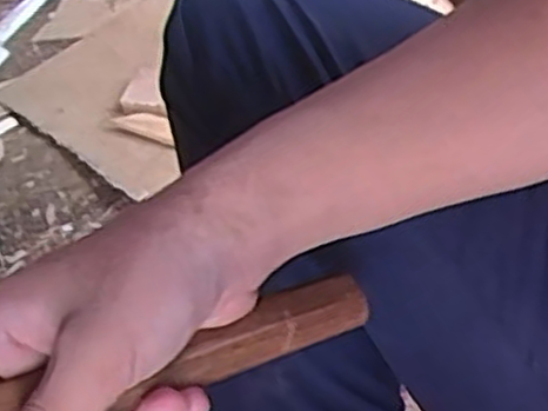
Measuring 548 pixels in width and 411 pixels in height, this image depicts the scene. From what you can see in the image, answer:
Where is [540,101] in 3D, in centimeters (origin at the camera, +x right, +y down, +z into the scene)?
(9.9, -3.8, 32.5)

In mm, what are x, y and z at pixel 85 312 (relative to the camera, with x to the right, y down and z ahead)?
(-60, 34, 273)

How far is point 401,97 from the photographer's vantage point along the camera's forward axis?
12.34 inches

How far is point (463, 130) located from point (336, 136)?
4.9cm

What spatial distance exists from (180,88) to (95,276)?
195 millimetres

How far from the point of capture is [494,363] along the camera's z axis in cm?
35.1

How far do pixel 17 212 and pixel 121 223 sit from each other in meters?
0.560

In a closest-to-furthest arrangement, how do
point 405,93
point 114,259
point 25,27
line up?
1. point 114,259
2. point 405,93
3. point 25,27

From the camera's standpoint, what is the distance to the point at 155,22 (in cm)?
98.6

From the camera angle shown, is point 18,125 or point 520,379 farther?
point 18,125

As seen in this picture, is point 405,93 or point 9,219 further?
point 9,219

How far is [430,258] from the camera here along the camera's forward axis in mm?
360

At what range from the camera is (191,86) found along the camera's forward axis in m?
0.445

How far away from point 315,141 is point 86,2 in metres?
0.794

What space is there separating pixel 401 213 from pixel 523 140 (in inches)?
2.08

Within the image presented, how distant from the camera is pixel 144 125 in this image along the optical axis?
840mm

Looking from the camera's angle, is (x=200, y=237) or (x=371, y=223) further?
(x=371, y=223)

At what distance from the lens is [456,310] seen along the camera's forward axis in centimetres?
36.0

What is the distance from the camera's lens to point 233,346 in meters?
0.322

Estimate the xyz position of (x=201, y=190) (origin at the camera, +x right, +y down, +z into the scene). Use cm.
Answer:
(-2.5, -0.5, 29.6)

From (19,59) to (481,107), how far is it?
758mm

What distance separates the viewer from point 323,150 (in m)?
0.307

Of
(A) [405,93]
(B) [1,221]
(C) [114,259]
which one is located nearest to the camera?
(C) [114,259]
